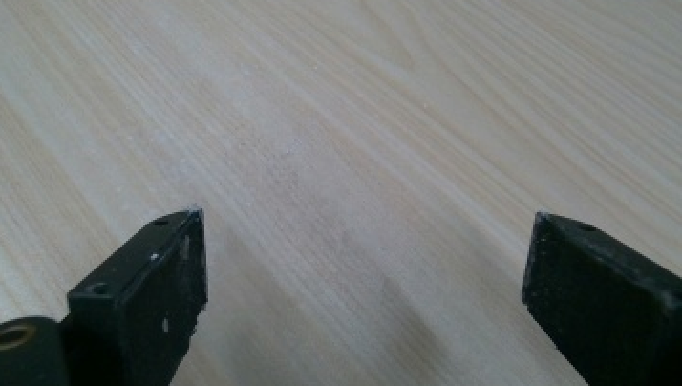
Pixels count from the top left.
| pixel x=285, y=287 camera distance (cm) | 12.0 |
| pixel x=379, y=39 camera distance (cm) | 17.5 |
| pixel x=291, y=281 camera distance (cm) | 12.1 |
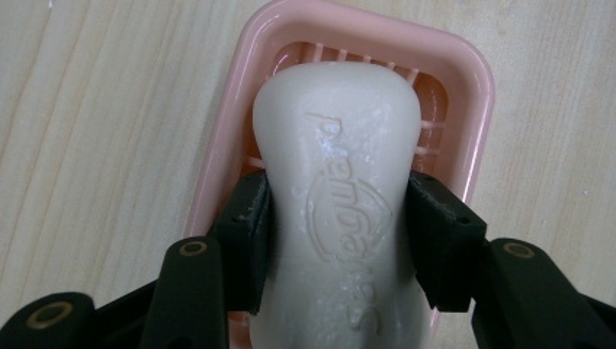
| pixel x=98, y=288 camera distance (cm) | 13.0 |
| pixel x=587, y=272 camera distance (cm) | 13.1 |
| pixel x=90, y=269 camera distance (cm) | 13.1 |
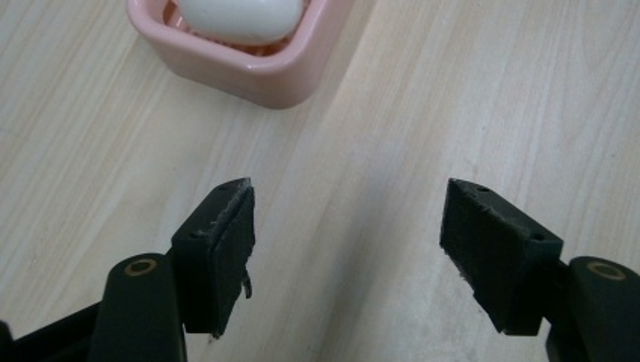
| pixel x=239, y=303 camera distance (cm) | 14.8 |
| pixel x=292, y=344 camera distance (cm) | 14.4 |
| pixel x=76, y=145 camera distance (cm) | 16.4 |
